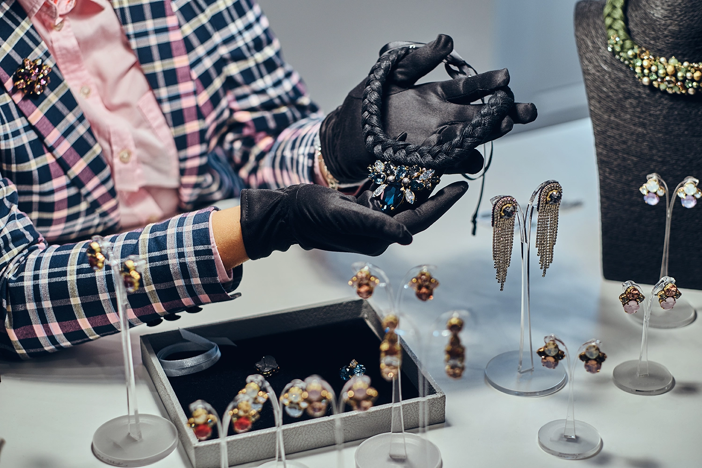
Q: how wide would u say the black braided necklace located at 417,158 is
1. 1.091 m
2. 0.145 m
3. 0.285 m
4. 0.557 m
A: 2
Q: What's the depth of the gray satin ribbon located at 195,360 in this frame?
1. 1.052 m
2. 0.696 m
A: 1
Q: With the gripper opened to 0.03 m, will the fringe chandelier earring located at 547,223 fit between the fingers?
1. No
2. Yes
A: 2
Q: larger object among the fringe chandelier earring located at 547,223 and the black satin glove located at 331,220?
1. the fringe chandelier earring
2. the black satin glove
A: 2
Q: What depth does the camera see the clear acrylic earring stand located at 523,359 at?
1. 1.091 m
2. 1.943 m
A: 1
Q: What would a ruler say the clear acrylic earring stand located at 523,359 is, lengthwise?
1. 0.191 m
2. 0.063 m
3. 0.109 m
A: 1
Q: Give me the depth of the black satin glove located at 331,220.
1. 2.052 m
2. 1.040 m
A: 2
